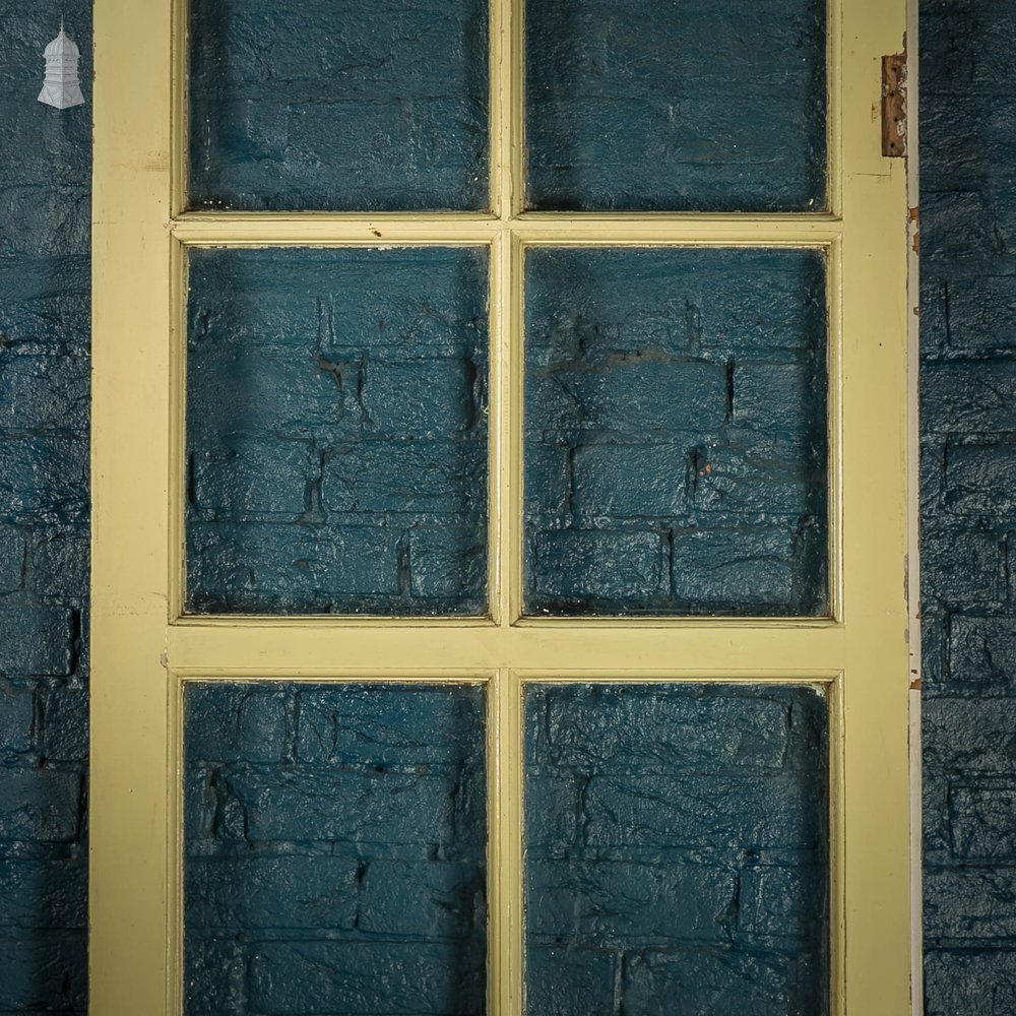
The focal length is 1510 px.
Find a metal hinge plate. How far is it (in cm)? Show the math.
Location: (894, 106)
Endpoints: (893, 157), (894, 53)
Size in pixels = √((894 − 893)² + (157 − 53)²) = 104 px
Physical size ≈ 9.7 cm
Distance from the camera = focal length × physical size / size in pixels = 1510 × 9.7 / 104 = 140.8 cm
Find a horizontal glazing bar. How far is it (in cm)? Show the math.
Location: (507, 650)
Endpoints: (172, 650), (842, 650)
Size in pixels = 842 − 172 = 670 px
Physical size ≈ 62.0 cm
Distance from the camera = focal length × physical size / size in pixels = 1510 × 62.0 / 670 = 139.7 cm
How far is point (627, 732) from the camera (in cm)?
143.2
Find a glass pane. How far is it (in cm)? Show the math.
Location: (675, 431)
Endpoints: (672, 248), (681, 611)
Size in pixels = √((681 − 672)² + (611 − 248)²) = 363 px
Physical size ≈ 34.5 cm
Distance from the camera = focal length × physical size / size in pixels = 1510 × 34.5 / 363 = 143.5 cm
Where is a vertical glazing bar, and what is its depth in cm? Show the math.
Location: (499, 433)
Endpoints: (499, 235), (499, 622)
Size in pixels = 622 − 235 = 387 px
Physical size ≈ 36.0 cm
Distance from the camera = focal length × physical size / size in pixels = 1510 × 36.0 / 387 = 140.5 cm
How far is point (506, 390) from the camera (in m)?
1.407
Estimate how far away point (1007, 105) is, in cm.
148.5
